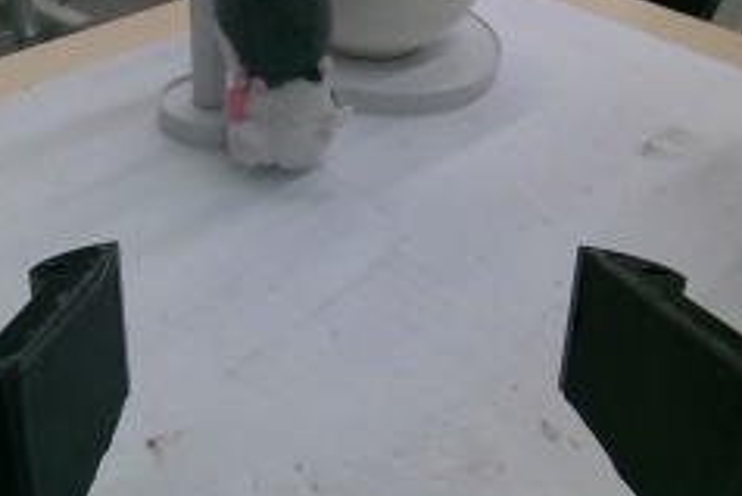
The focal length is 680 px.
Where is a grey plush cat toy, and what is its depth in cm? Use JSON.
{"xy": [272, 1], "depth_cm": 30.3}
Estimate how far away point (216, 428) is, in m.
0.245
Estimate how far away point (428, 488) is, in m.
0.233
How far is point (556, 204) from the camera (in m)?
0.353
